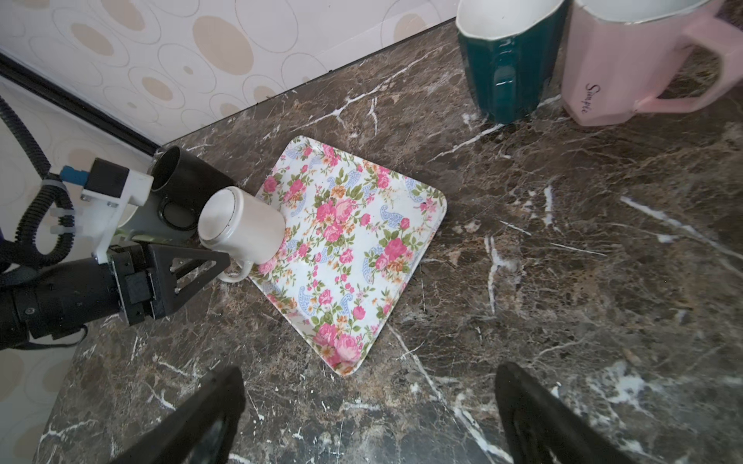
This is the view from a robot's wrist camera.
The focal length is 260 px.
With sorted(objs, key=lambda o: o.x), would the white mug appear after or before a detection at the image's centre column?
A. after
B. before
B. before
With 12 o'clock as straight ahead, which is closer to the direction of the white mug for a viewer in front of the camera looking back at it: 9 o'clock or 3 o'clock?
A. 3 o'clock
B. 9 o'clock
A. 3 o'clock
